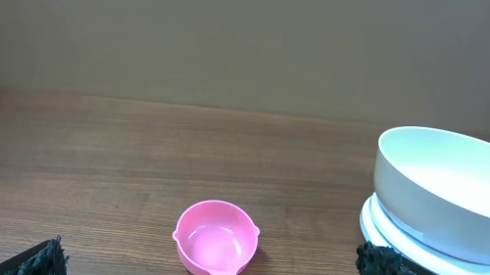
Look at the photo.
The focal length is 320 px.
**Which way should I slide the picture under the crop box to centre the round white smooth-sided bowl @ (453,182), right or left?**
left

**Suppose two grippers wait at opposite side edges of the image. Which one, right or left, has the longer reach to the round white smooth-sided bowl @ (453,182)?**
left

